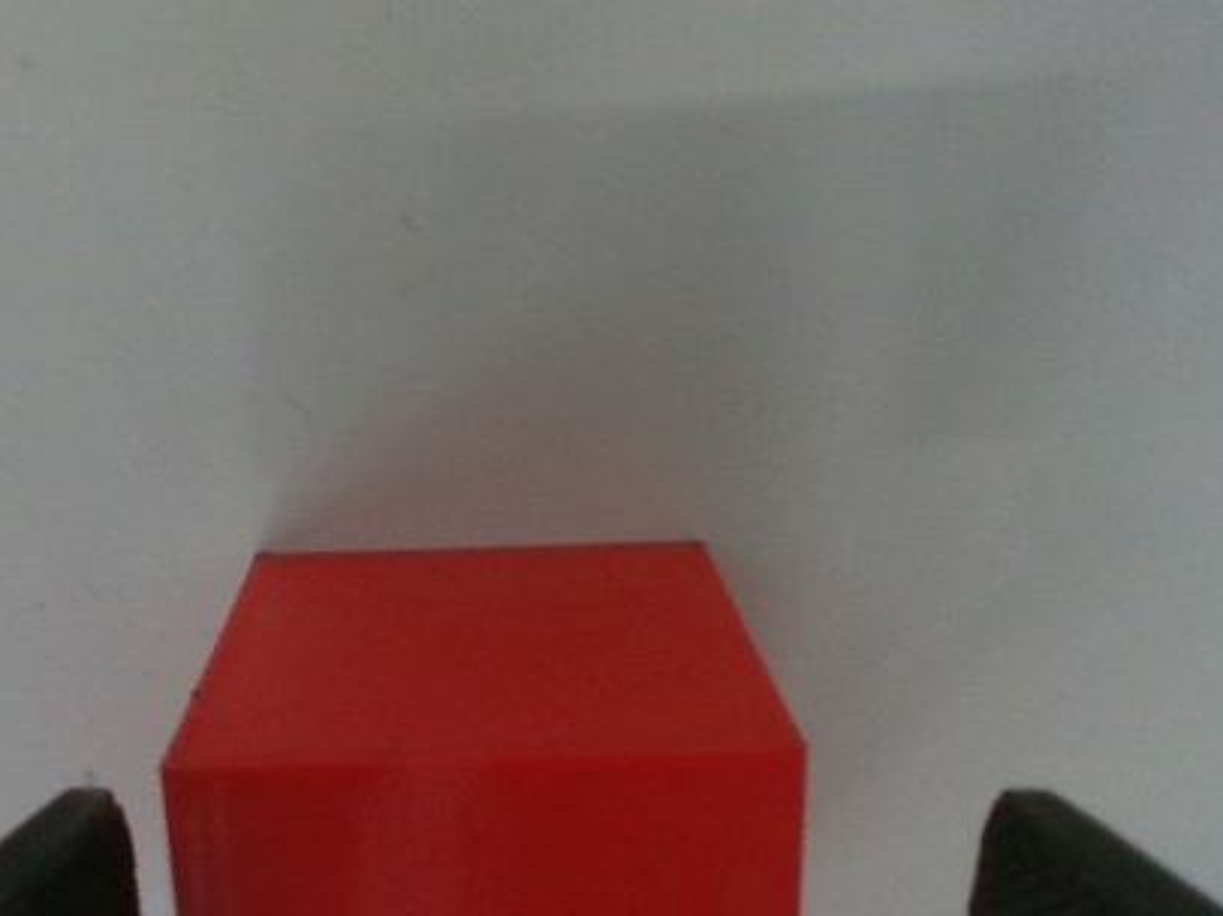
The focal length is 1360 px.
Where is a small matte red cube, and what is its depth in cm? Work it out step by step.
Position in the image: (489, 757)
Edges: (167, 813), (799, 813)
Span in the image = 799 - 167 = 632 px
Actual span ≈ 5.0 cm
Depth = focal length * actual span / span in the image = 1360 * 5.0 / 632 = 10.8 cm
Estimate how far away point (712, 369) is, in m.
0.14
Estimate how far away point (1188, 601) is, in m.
0.15
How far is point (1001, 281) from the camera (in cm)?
14.1
